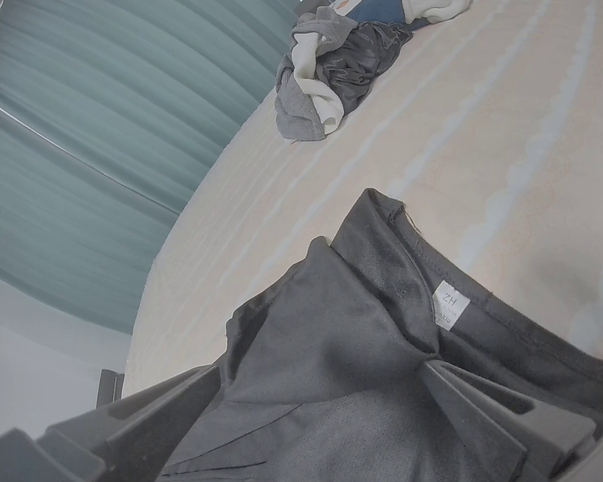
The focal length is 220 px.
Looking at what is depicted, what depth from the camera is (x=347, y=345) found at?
120mm

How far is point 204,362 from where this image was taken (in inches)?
10.32

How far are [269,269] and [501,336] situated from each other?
215 mm

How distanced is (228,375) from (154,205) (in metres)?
1.697

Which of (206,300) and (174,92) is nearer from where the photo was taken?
(206,300)

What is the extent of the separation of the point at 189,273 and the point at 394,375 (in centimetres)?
51.1

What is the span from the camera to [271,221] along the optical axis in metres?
0.294

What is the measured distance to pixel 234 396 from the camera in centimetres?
16.5

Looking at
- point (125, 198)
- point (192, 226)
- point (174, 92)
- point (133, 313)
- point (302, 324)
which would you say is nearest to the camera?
point (302, 324)

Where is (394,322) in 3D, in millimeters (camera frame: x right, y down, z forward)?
(50, 43, 106)

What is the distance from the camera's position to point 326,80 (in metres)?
0.271

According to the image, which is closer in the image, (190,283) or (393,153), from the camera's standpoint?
(393,153)

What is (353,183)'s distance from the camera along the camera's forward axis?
8.24 inches

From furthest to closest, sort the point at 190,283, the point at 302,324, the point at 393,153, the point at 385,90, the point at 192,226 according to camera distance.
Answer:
the point at 192,226, the point at 190,283, the point at 385,90, the point at 393,153, the point at 302,324

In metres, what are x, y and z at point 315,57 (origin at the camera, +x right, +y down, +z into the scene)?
(0.016, -0.256, 0.255)

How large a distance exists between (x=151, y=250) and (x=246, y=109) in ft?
4.360

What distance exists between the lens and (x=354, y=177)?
0.213m

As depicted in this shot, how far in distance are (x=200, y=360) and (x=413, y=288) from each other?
30.1cm

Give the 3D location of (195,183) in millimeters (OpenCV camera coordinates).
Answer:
(-770, -426, 1502)

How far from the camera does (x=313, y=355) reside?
133mm

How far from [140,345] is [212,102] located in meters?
1.420

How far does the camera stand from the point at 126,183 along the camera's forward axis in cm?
130.5

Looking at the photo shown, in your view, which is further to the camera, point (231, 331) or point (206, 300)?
point (206, 300)
